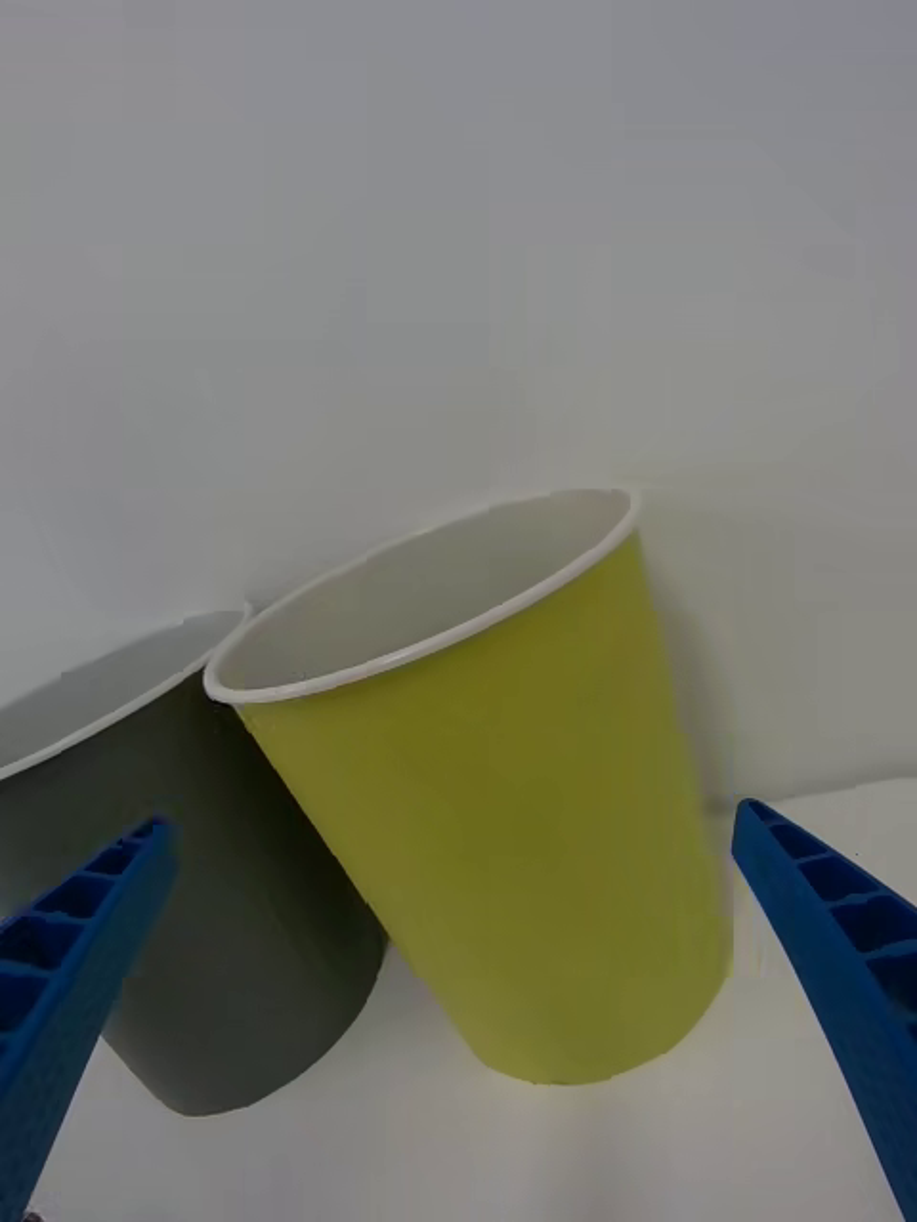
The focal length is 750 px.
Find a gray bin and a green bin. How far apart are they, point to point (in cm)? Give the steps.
Gray bin: at (230, 955), depth ≈ 37.2 cm
Green bin: at (516, 898), depth ≈ 29.5 cm
Difference in the image plane ≈ 14.9 cm
Depth difference = 37.2 − 29.5 = 7.7 cm
Total distance = √(difference in the image plane² + depth difference²) = √(14.9² + 7.7²) = 16.8 cm
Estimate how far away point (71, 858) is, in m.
0.327
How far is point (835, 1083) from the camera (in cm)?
29.1
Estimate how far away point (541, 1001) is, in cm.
31.7
